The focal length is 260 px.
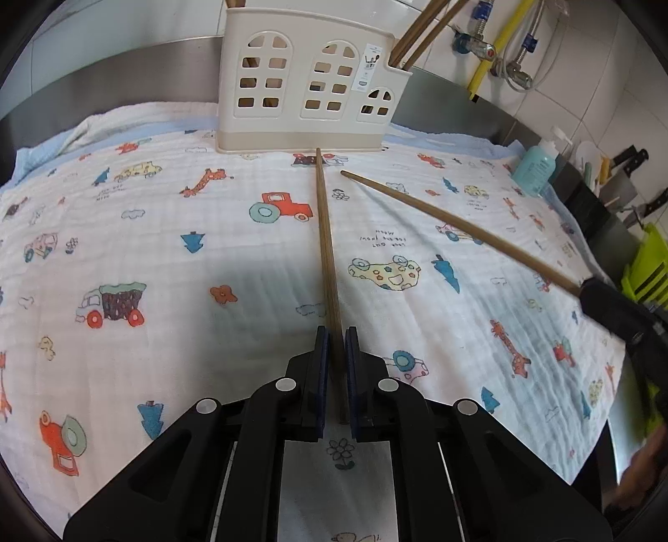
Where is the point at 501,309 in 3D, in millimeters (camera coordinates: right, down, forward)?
(131, 31, 173)

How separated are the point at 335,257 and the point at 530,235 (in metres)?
0.286

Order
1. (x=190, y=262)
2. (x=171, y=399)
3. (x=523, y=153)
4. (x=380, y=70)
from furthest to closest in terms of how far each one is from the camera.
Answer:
1. (x=523, y=153)
2. (x=380, y=70)
3. (x=190, y=262)
4. (x=171, y=399)

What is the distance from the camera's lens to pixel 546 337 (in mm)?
166

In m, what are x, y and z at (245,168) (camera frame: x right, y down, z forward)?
(-0.079, -0.087, 0.201)

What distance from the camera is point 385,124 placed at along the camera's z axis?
0.845 ft

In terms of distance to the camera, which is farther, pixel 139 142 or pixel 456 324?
pixel 139 142

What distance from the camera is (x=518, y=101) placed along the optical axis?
406 millimetres

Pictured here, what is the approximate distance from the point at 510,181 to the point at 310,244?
43.9 cm

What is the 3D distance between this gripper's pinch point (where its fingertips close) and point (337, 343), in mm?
5

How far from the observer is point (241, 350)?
11.3cm

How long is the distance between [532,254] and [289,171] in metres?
0.283

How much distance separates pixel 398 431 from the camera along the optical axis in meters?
0.060

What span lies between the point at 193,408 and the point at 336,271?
11.1cm

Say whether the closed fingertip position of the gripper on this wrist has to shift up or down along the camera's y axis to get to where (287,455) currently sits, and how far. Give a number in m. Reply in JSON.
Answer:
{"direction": "down", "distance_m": 0.045}

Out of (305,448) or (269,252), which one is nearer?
(305,448)

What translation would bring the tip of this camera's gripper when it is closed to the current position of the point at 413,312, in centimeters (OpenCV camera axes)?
(4.6, -0.9, 1.9)

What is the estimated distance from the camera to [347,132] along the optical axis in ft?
0.803

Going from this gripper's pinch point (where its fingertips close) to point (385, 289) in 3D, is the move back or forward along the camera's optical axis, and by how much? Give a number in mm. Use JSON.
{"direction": "forward", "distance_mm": 25}

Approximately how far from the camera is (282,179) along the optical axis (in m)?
0.201

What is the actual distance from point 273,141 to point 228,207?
97 mm

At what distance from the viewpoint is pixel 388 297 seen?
0.153 meters

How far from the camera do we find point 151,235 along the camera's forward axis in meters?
0.136

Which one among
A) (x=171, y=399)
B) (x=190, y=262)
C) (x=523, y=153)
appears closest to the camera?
(x=171, y=399)

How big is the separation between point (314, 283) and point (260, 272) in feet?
0.105

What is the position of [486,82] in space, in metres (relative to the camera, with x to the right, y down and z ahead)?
(0.310, -0.389, 0.359)

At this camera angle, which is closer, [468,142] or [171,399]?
[171,399]
